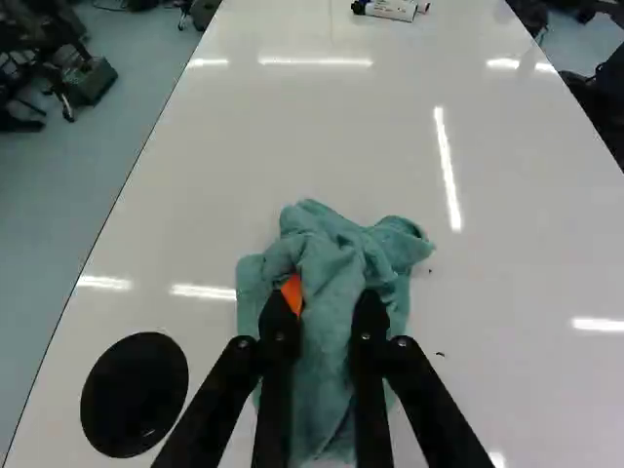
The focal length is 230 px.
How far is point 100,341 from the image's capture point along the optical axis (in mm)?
199

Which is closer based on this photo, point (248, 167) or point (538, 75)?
point (248, 167)

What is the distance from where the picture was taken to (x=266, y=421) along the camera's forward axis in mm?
88

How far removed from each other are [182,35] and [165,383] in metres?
2.838

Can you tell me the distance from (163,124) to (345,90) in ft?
0.857

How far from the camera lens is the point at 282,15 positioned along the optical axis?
1.471 feet

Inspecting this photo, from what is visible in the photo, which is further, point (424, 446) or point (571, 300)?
point (571, 300)

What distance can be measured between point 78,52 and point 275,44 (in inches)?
84.14

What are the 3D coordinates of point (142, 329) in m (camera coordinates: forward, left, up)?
(0.204, 0.157, -0.076)

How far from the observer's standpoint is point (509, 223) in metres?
0.241

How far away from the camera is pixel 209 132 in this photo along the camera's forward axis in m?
0.310

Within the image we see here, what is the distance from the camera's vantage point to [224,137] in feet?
0.999

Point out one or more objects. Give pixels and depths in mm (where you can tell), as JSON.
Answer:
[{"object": "round black disc", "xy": [135, 396], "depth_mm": 180}, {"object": "green towel", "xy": [337, 258]}, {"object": "white marker", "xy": [392, 11], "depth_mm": 421}, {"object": "white tabletop", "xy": [526, 292], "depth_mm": 210}]

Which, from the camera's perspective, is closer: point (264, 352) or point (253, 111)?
point (264, 352)

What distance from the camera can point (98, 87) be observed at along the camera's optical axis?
1588mm

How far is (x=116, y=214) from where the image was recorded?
256 millimetres

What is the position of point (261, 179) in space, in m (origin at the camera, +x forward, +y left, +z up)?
(0.273, 0.069, 0.074)

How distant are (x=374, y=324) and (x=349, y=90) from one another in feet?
1.120
